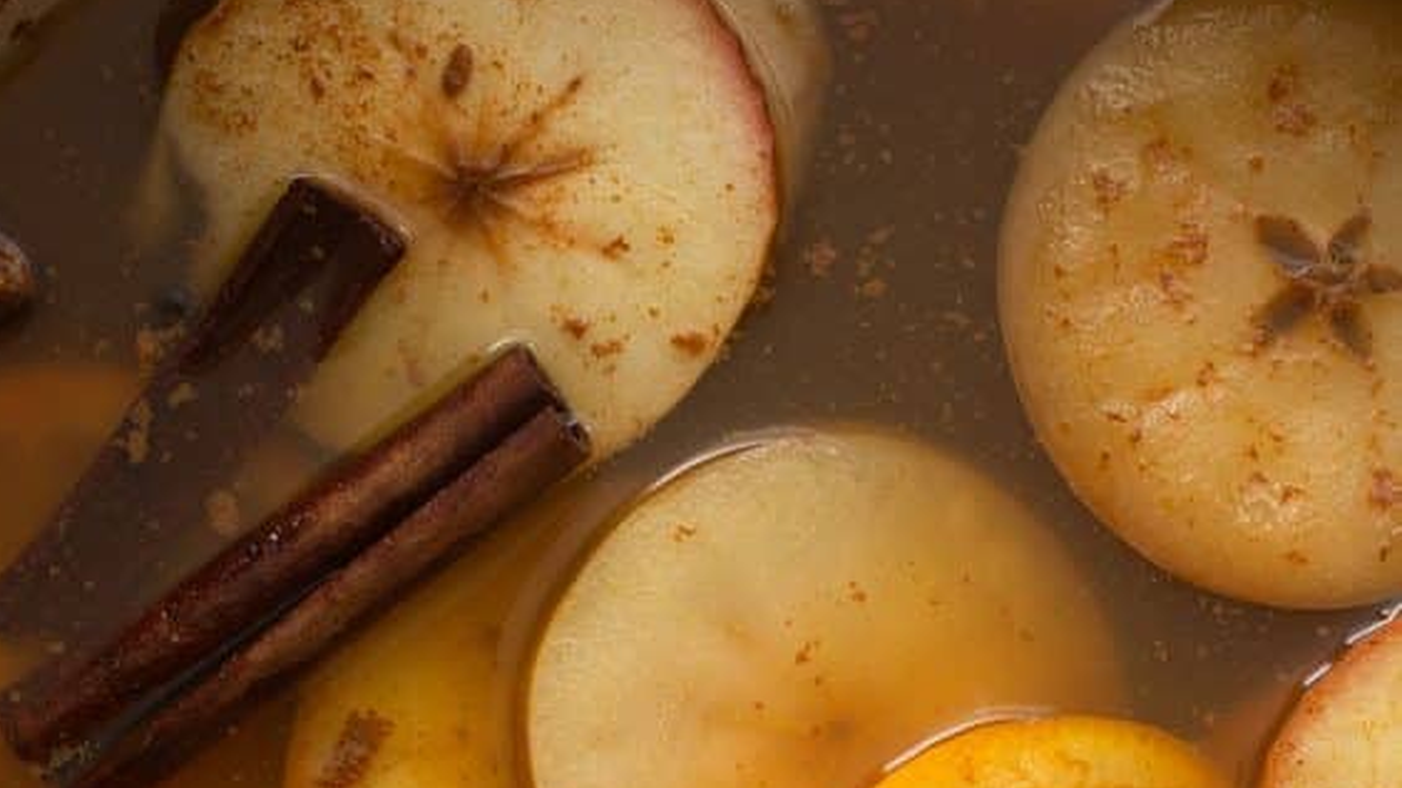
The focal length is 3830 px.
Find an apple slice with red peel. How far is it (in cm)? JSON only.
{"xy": [493, 150], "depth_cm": 42.8}
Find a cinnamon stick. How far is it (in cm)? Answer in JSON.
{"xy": [277, 560], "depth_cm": 43.2}
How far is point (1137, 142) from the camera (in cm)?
43.4
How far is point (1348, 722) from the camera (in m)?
0.434
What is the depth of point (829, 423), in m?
0.438
